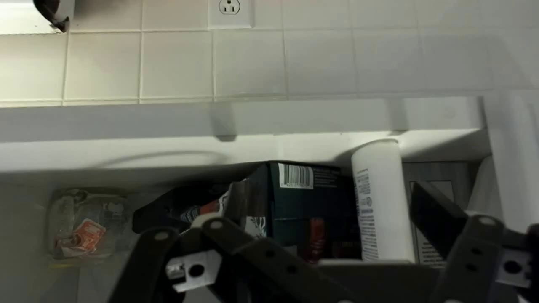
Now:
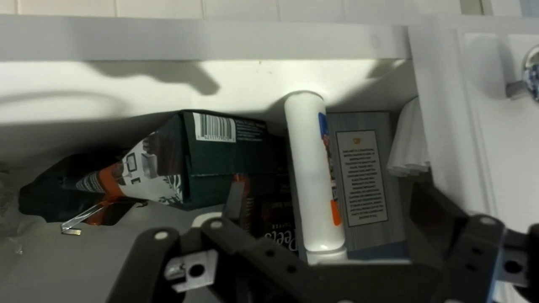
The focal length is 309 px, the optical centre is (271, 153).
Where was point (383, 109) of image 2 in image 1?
[461, 159]
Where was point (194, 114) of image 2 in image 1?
[279, 165]
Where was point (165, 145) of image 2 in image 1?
[254, 191]
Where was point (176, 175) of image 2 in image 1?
[262, 217]
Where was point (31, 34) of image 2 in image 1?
[175, 117]
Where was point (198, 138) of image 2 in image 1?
[281, 185]
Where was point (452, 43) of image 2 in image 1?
[528, 116]
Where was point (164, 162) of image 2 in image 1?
[252, 205]
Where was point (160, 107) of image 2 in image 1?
[252, 159]
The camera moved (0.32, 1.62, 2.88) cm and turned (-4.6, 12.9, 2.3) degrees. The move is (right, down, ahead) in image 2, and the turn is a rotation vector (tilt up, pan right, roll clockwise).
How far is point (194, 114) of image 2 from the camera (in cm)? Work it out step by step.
Same point in image 1: (279, 165)
Lens distortion: small
Without the rotation = (279, 165) rotated by (4.6, -12.9, -2.3) degrees = (209, 141)
Disparity in y = 141 − 114 = 27 px
Pixels from centre = 141 − 153 = -12 px
Depth = (focal length × move down − pixels from centre × move ahead) ÷ disparity = (309 × 1.62 − (-12) × 2.88) ÷ 27 = (500.58 − (-34.56)) ÷ 27 = 535.14 ÷ 27 = 19.8 cm
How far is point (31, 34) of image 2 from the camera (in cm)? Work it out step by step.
Same point in image 1: (175, 117)
Lens distortion: small
Without the rotation = (175, 117) rotated by (4.6, -12.9, -2.3) degrees = (87, 92)
Disparity in y = 92 − 34 = 58 px
Pixels from centre = 92 − 153 = -61 px
Depth = (focal length × move down − pixels from centre × move ahead) ÷ disparity = (309 × 1.62 − (-61) × 2.88) ÷ 58 = (500.58 − (-175.68)) ÷ 58 = 676.26 ÷ 58 = 11.7 cm
